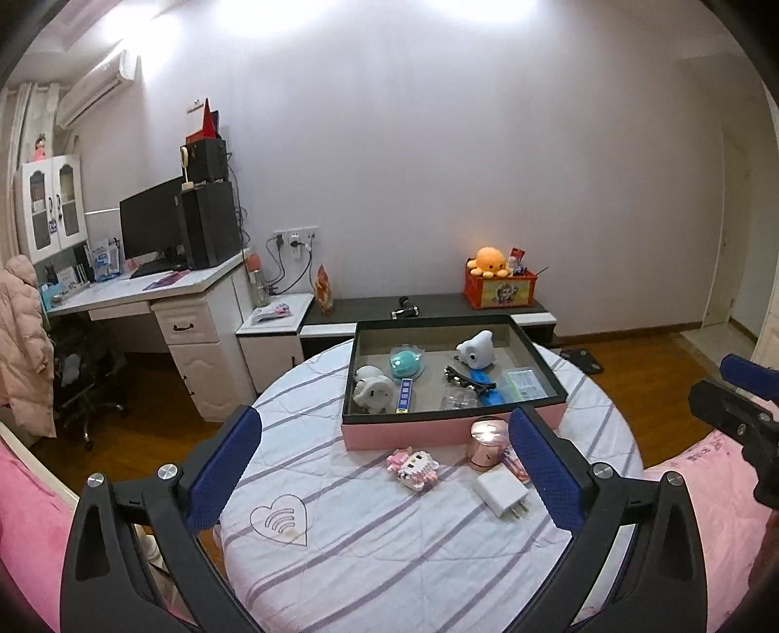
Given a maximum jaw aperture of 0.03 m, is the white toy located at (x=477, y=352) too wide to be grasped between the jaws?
Yes.
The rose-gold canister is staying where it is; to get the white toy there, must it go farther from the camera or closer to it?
Closer.
